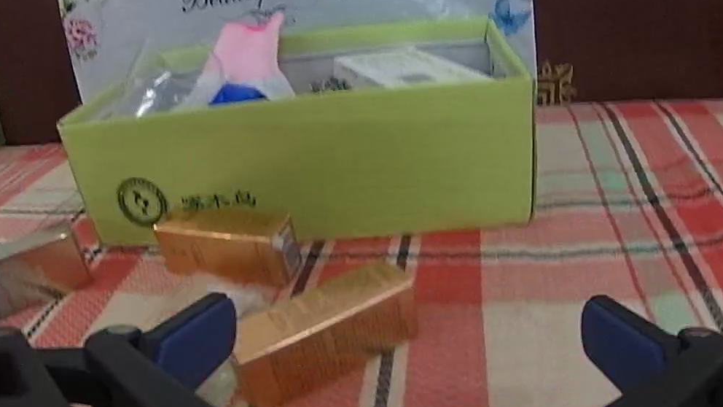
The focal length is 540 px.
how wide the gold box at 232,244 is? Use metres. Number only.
0.037
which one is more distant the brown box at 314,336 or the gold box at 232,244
gold box
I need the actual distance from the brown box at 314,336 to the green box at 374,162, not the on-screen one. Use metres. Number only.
0.107
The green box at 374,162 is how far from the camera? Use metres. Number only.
0.279
